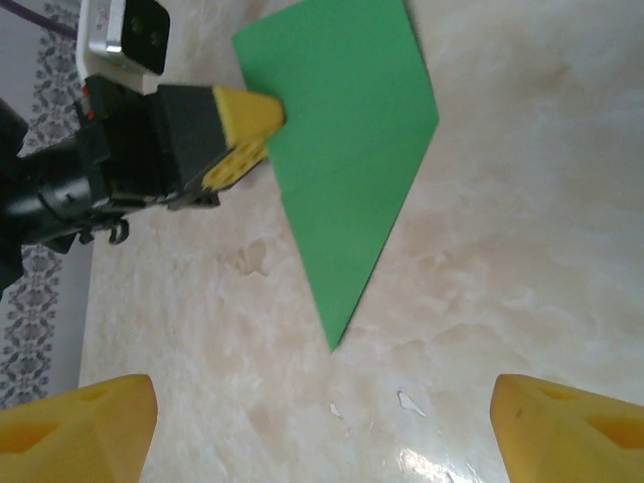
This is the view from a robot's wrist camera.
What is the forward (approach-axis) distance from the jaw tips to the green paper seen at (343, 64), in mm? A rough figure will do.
168 mm
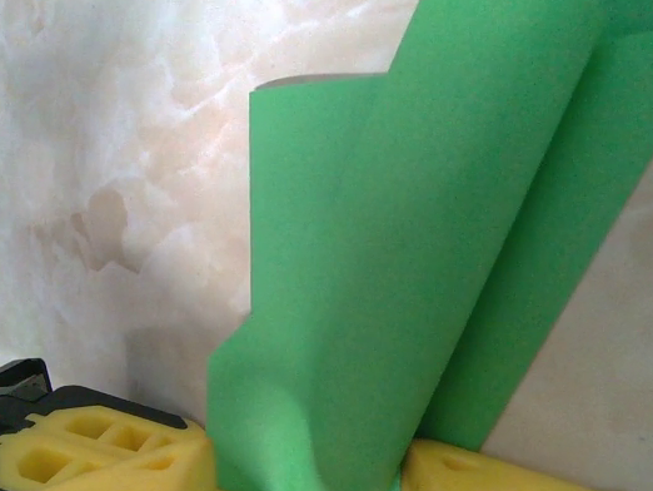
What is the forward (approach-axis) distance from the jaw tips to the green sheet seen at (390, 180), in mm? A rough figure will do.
7 mm
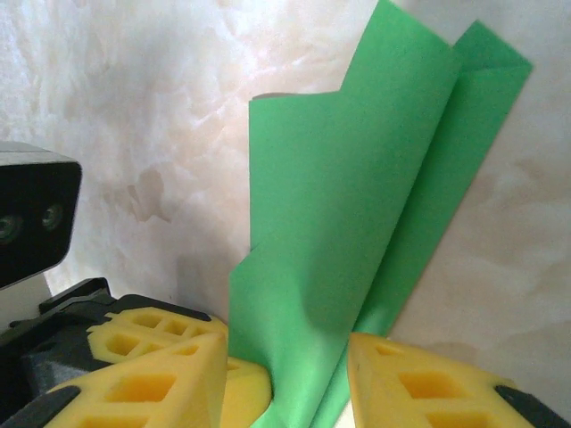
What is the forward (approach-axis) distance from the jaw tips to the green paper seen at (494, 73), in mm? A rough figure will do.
8 mm
